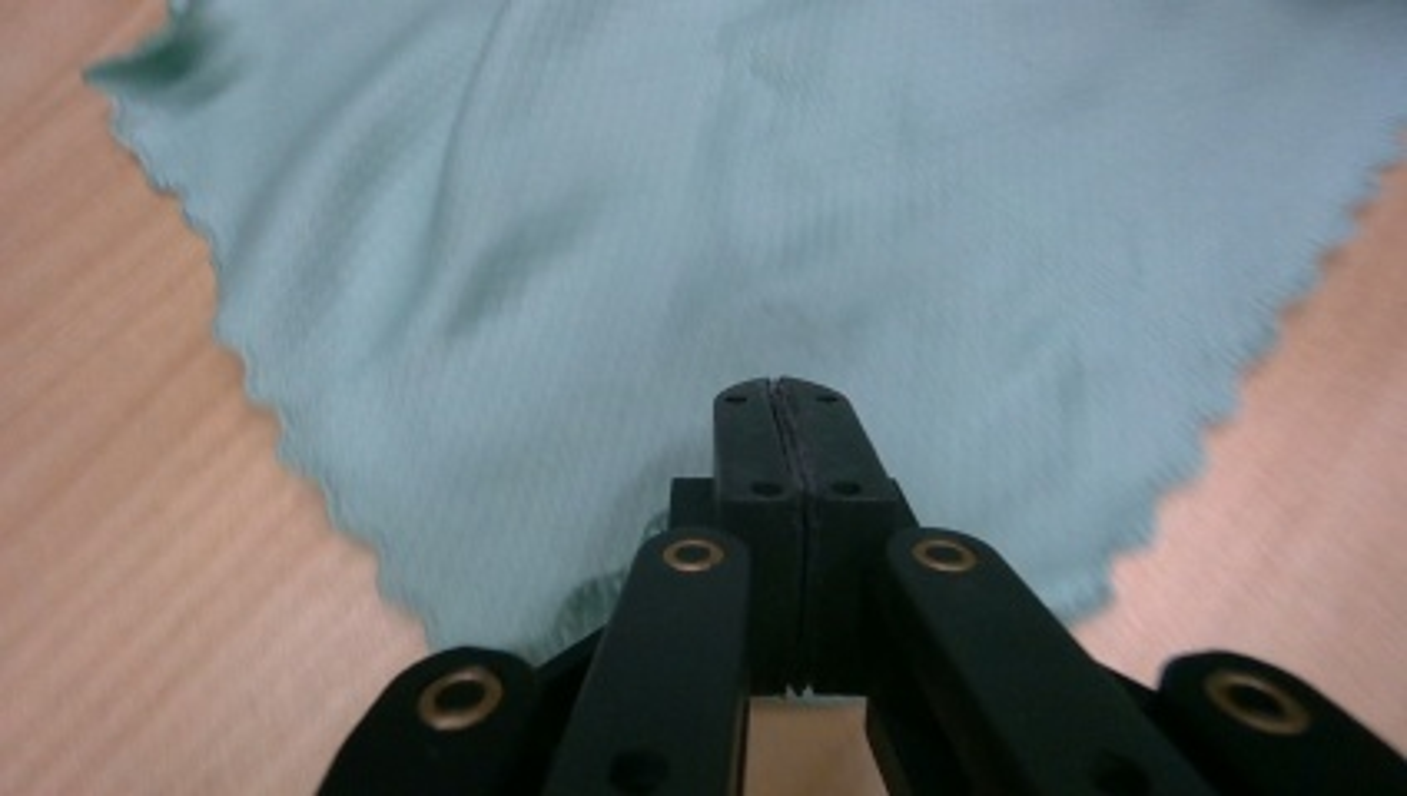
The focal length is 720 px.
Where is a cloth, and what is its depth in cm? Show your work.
Pixel: (748, 200)
Endpoints: (217, 330), (1272, 330)
Span in the image = 1272 - 217 = 1055 px
True span ≈ 19.7 cm
Depth = focal length × true span / span in the image = 720 × 19.7 / 1055 = 13.4 cm
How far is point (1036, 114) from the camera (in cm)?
14.7
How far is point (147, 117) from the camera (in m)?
0.161
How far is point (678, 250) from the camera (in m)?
0.140
